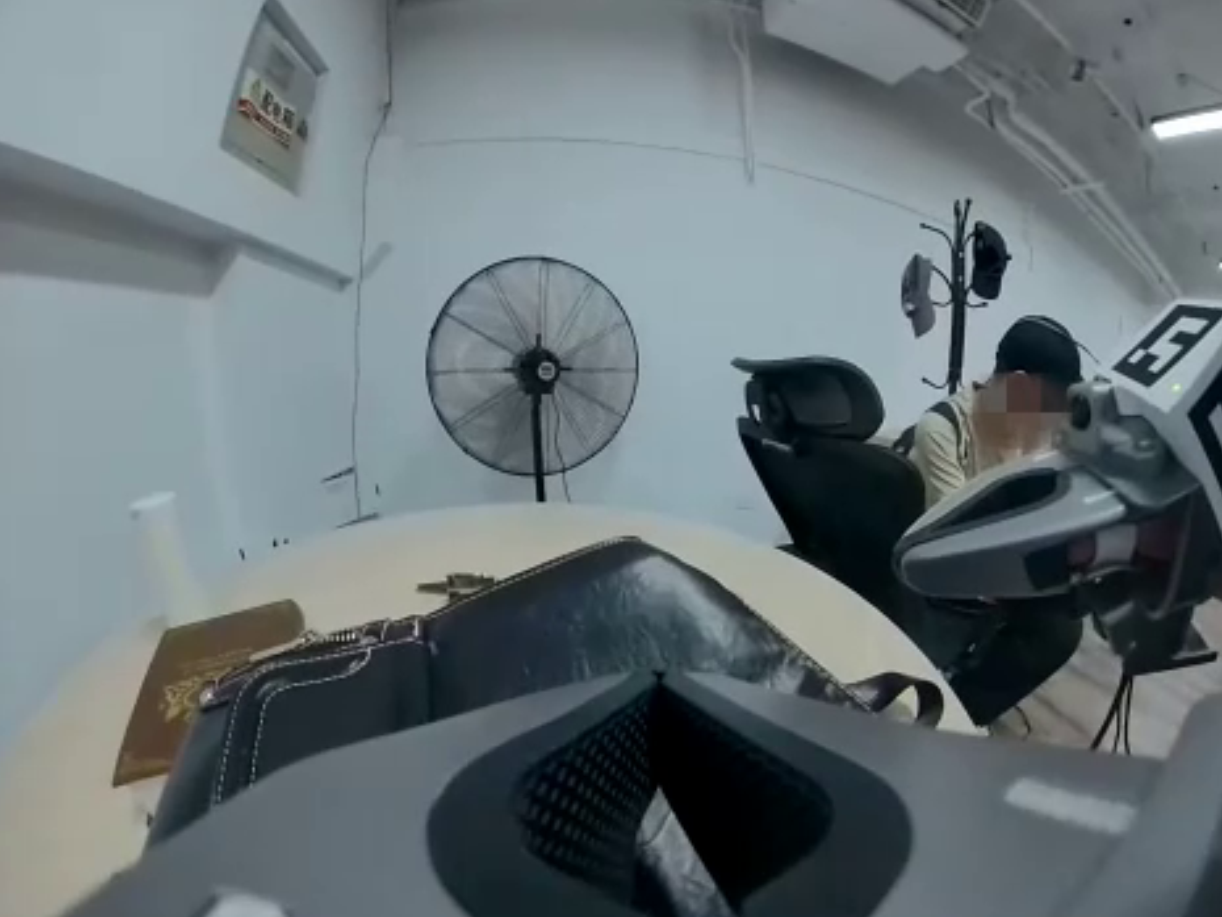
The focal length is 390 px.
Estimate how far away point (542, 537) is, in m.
0.642
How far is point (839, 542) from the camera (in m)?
0.726
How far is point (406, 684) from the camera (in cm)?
13.1
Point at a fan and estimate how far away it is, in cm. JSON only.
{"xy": [532, 366], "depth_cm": 130.4}
